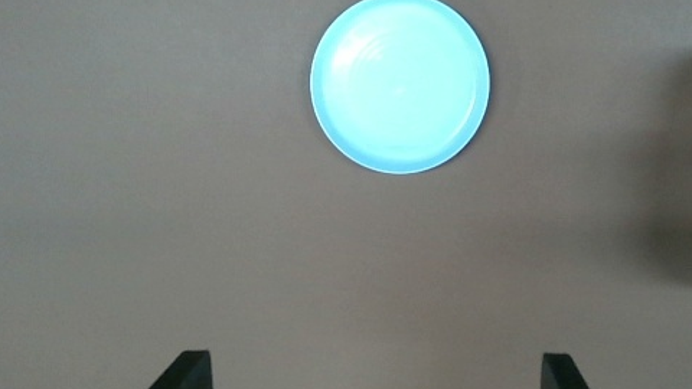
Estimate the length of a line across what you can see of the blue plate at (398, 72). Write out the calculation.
Actual size ≈ 18.6 cm
Edge pixels: (310, 83), (489, 83)
Size in pixels = 489 − 310 = 179 px
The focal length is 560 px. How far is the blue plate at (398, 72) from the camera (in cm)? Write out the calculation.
Distance from the camera = focal length × actual size ÷ size in pixels = 560 × 18.6 ÷ 179 = 58.2 cm
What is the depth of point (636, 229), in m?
0.605
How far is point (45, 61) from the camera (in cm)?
61.2
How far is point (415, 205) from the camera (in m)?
0.614
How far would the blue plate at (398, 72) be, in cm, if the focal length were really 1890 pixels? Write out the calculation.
Distance from the camera = focal length × actual size ÷ size in pixels = 1890 × 18.6 ÷ 179 = 196.4 cm
